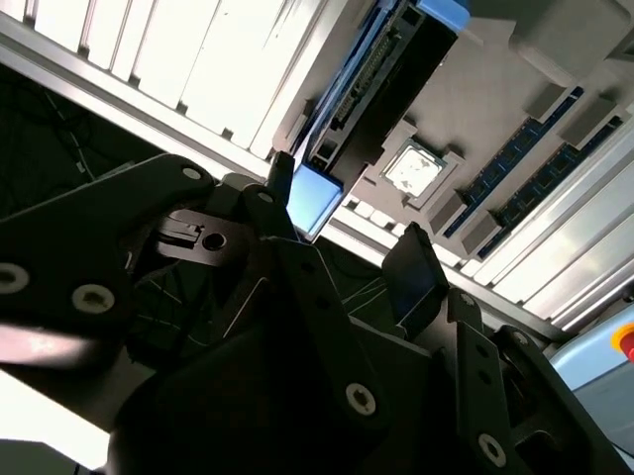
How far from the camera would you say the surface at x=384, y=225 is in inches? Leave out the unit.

13.8

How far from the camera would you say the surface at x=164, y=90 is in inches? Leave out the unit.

11.8

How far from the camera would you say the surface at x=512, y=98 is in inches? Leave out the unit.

11.1

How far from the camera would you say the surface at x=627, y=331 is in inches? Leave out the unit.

13.7

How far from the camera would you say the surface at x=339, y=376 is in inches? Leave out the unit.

2.6

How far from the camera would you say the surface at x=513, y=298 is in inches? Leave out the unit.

15.0

